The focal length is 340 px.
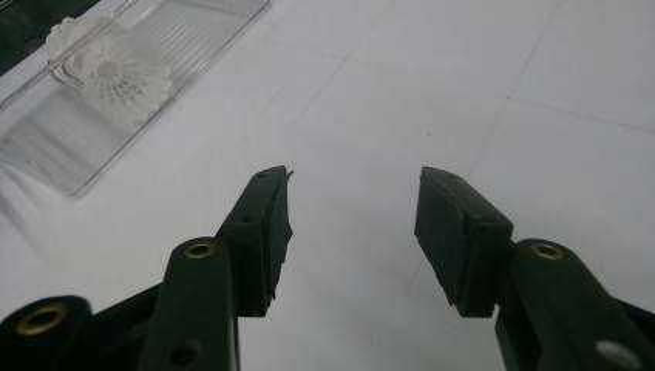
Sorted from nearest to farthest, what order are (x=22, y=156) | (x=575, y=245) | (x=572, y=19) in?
(x=575, y=245) → (x=572, y=19) → (x=22, y=156)

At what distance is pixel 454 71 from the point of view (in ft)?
0.75

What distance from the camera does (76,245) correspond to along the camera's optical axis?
9.01 inches

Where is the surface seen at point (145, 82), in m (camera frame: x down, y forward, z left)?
(-0.091, 0.296, 0.161)

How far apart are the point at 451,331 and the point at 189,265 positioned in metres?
0.13

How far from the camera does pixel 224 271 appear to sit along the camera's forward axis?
0.215 feet

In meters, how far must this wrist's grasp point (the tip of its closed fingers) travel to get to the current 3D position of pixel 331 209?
0.08

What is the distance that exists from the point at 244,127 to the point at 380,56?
11.5 cm

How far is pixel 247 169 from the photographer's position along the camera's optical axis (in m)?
0.23

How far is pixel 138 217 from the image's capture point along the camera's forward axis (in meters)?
0.23

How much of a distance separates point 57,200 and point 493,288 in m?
0.31

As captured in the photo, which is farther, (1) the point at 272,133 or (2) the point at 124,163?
(2) the point at 124,163

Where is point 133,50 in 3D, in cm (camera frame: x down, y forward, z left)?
(-10.8, 26.7, 15.5)

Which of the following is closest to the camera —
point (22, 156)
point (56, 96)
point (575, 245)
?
point (575, 245)

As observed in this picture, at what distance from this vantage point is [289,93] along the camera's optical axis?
10.06 inches

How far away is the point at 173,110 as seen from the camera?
0.28 metres

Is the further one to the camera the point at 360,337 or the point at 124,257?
the point at 124,257

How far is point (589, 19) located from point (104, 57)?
1.160 ft

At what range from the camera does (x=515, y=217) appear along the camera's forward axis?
0.17 meters

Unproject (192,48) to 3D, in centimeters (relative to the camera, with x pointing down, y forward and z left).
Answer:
(-13.1, 32.0, 12.9)

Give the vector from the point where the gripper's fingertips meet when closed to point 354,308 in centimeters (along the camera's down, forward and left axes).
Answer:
(5.4, 5.2, -0.5)

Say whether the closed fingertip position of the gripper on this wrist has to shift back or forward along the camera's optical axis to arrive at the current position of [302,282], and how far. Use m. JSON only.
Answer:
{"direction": "forward", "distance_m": 0.066}

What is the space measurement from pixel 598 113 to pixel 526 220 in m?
0.08

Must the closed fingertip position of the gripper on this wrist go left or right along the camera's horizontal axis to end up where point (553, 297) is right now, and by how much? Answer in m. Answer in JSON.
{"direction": "right", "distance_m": 0.030}

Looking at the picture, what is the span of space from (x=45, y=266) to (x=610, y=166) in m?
0.35

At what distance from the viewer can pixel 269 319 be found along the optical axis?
0.563 feet
